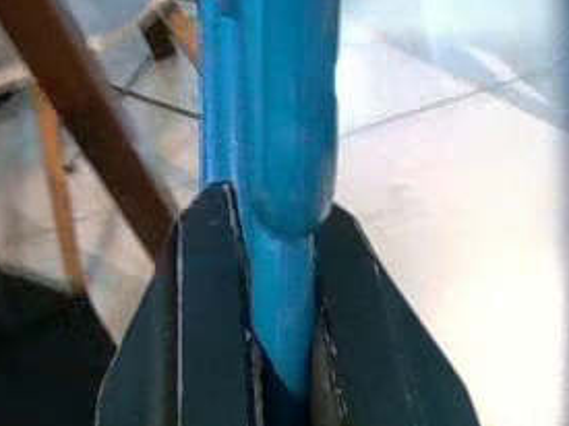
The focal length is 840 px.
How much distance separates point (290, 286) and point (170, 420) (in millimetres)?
16

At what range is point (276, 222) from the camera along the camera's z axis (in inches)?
2.96

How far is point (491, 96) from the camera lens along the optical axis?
3.602 feet

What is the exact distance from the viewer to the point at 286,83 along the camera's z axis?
0.225ft

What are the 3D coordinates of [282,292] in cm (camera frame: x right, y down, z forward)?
(-0.1, 0.7, 7.7)

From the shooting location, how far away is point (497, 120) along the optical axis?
1.07 meters

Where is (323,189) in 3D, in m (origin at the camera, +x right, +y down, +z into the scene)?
(0.003, -0.002, 0.075)

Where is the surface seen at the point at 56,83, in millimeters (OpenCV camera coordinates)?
(-176, -99, 616)

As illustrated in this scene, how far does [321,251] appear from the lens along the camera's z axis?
0.08 metres

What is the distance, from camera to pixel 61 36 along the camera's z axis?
0.59 metres

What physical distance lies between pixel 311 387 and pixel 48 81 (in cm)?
57.7

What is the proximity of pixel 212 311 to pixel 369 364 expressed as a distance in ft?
0.05

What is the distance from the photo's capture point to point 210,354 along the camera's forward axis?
0.243 feet

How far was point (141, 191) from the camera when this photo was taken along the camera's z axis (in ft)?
2.37

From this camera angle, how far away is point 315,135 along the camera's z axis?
0.07 meters
